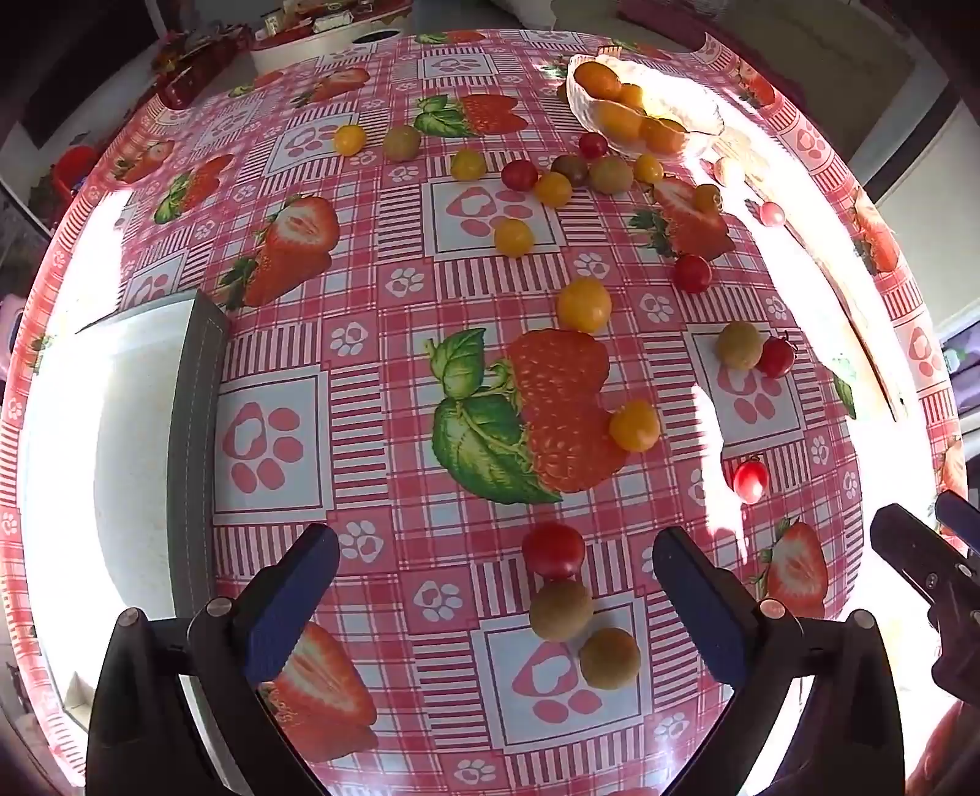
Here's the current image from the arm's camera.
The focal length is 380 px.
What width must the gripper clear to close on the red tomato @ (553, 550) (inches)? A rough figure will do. 1 inch
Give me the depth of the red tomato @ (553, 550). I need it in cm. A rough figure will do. 13 centimetres
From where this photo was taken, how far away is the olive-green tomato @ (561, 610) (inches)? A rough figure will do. 5 inches
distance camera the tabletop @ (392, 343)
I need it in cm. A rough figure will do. 17 centimetres
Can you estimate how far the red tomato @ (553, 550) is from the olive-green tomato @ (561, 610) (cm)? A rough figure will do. 2 centimetres
